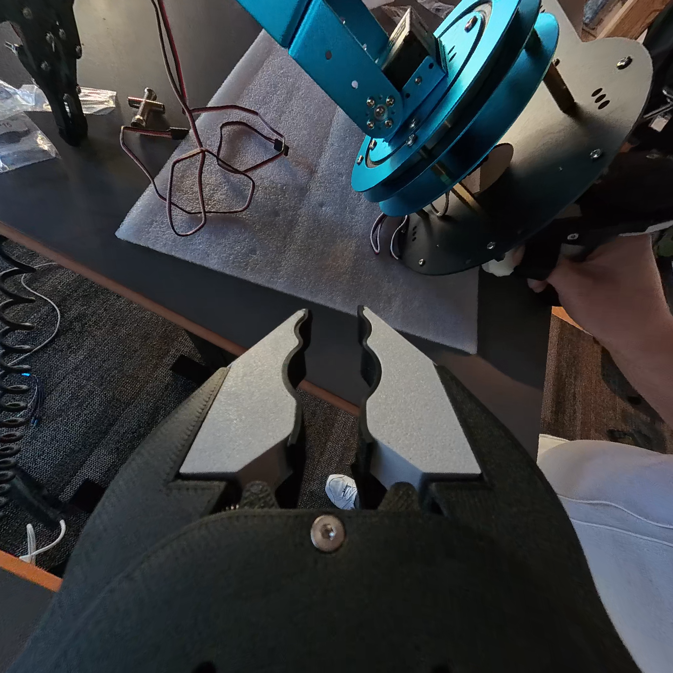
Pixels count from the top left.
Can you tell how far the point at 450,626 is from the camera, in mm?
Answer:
Around 40 mm.
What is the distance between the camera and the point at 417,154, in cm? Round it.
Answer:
Around 15 cm.
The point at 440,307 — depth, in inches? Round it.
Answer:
Around 9 in.
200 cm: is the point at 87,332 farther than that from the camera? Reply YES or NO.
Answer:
NO.
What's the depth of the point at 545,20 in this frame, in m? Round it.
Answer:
Around 0.14 m.
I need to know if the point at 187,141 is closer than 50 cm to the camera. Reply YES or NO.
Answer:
YES.
